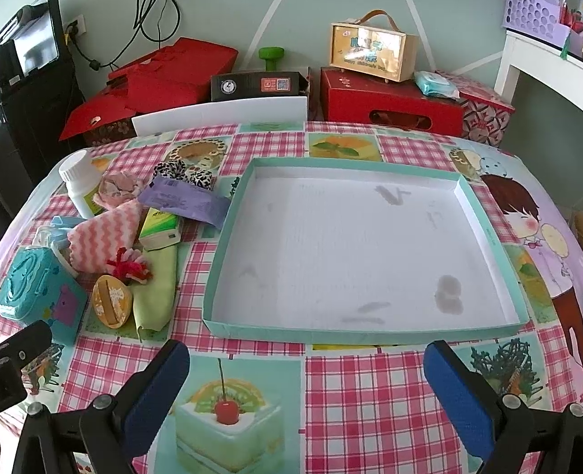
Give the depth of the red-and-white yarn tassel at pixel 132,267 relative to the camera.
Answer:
24 cm
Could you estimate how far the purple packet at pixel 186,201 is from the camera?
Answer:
29 cm
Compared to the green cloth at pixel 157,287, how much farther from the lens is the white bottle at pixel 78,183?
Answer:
4 cm
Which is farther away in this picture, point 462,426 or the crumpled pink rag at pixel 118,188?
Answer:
The crumpled pink rag at pixel 118,188
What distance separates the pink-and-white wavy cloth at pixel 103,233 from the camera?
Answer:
25 cm
